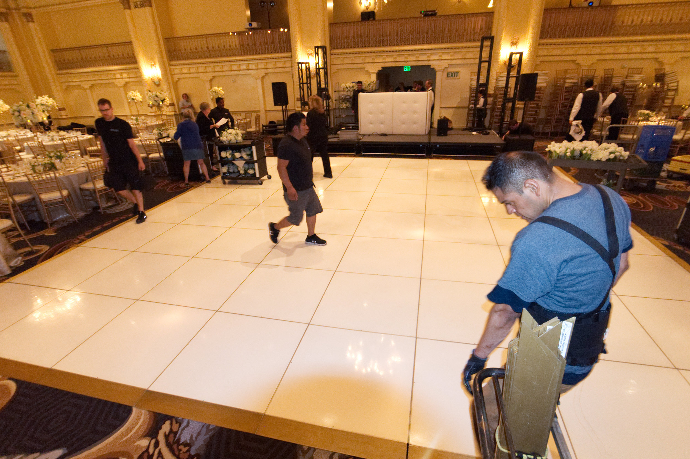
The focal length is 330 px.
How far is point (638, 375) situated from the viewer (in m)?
1.98

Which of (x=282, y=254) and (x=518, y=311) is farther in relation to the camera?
(x=282, y=254)

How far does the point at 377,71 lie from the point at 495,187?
38.8 ft

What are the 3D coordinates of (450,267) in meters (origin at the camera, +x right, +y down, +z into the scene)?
(1.02, 0.37, 3.16)

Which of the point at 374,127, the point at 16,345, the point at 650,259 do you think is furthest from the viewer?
the point at 374,127

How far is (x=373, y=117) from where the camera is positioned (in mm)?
8000

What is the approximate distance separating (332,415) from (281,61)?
12.7 meters

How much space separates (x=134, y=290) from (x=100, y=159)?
3676 mm

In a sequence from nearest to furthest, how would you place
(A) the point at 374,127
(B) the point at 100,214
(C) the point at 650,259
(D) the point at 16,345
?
(D) the point at 16,345 → (C) the point at 650,259 → (B) the point at 100,214 → (A) the point at 374,127

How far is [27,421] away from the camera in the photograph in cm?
189

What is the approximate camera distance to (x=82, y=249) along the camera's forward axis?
3.84 metres

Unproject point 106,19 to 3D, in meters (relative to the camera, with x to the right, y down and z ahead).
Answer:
(-10.00, -8.80, 13.66)

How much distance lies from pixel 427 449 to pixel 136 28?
1615 centimetres

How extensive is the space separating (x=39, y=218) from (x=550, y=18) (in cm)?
1339

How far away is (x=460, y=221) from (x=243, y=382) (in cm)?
316

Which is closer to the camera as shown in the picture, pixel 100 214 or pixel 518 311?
pixel 518 311

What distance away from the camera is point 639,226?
391 cm

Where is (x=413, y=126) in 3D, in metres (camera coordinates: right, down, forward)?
(1.67, -2.51, 7.95)

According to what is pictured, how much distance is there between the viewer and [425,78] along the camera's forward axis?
1276cm

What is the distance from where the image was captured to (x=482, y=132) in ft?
27.3

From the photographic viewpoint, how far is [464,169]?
253 inches

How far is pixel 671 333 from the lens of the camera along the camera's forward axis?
2.29m

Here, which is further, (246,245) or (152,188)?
(152,188)
